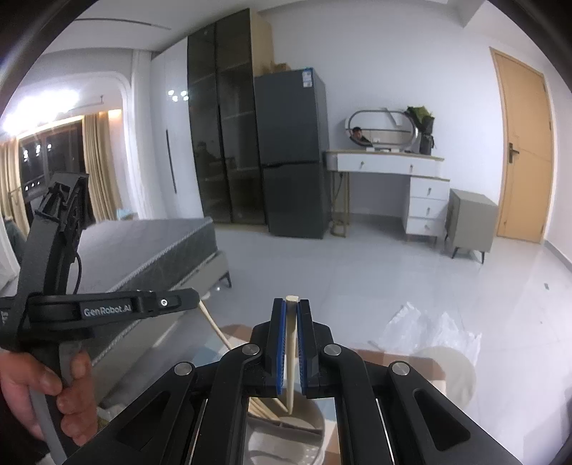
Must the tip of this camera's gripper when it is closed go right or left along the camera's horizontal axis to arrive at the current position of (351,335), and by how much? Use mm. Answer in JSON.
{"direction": "right", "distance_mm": 269}

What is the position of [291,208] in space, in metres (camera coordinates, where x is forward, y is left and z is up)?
(1.792, 0.005, 0.330)

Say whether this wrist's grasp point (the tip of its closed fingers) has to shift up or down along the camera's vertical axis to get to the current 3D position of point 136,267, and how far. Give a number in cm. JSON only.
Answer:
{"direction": "down", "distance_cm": 3.8}

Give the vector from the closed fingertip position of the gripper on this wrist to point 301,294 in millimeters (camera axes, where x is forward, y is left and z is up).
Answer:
(1094, -54, -224)

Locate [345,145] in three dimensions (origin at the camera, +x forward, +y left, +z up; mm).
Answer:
(1872, -505, 970)

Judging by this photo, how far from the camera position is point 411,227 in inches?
62.43

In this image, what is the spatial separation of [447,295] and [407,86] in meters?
1.788

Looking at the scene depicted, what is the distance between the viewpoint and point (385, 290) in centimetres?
117.6

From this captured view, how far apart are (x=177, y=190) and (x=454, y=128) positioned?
298.4cm

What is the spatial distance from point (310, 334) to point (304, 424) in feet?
0.723

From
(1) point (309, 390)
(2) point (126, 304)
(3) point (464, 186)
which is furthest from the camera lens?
(3) point (464, 186)

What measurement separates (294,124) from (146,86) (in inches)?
81.65

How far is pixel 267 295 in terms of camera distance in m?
1.236

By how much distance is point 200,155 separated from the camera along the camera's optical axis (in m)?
1.947

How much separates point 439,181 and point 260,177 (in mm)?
1500

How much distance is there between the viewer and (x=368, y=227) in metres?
2.003

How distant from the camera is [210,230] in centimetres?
112.1

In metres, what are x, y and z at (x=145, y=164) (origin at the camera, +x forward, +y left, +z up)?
(2.058, 1.739, 0.996)

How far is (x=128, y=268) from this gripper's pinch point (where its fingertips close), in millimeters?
897

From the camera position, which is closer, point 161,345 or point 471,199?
point 161,345

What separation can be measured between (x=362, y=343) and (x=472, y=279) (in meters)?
0.980

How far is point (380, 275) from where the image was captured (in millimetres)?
1315

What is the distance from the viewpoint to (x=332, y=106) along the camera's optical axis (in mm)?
1738

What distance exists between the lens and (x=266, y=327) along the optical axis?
9.6 cm

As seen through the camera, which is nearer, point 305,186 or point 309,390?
point 309,390

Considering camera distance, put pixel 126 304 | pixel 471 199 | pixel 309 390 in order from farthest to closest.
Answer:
1. pixel 471 199
2. pixel 126 304
3. pixel 309 390
